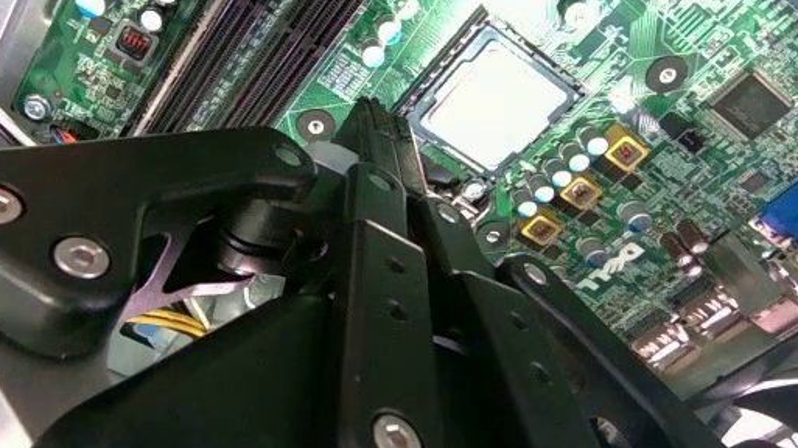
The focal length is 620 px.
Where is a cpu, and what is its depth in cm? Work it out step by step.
Pixel: (493, 95)
Edge pixels: (453, 151), (532, 59)
Apparent size = sqrt((532 - 453)^2 + (151 - 59)^2) = 121 px
Physical size: about 3.6 cm
Depth = focal length * physical size / apparent size = 620 * 3.6 / 121 = 18.4 cm
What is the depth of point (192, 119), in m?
0.185
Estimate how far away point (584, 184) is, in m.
0.195
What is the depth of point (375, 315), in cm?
8.0
